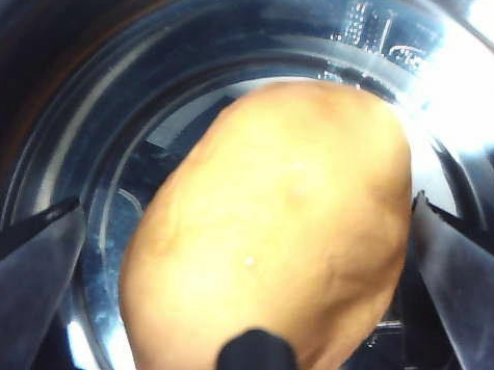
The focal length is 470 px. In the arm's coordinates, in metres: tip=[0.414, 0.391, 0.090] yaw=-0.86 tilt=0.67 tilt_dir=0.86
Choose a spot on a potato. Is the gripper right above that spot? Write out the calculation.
Potato: pixel (271, 225)
Where the gripper would land: (248, 209)
Gap right in the picture ≈ 0.008 m
Gap up in the picture ≈ -0.007 m
Picture right, in the arm's axes = (cos(yaw), sin(yaw)) = (cos(-0.86), sin(-0.86)) = (0.652, -0.758)
Picture up, in the arm's axes = (-sin(yaw), cos(yaw)) = (0.758, 0.652)
Move = gap right * picture right + gap up * picture up = 0.008 * (0.652, -0.758) + (-0.007) * (0.758, 0.652) = (0.000, -0.011) m
New position = tip + move = (0.414, 0.391) + (0.000, -0.011) = (0.414, 0.380) m
Length of the move = sqrt(0.000^2 + (-0.011)^2) = 0.011 m
Lined up (within 0.02 m)? 0.011 < 0.02, so yes
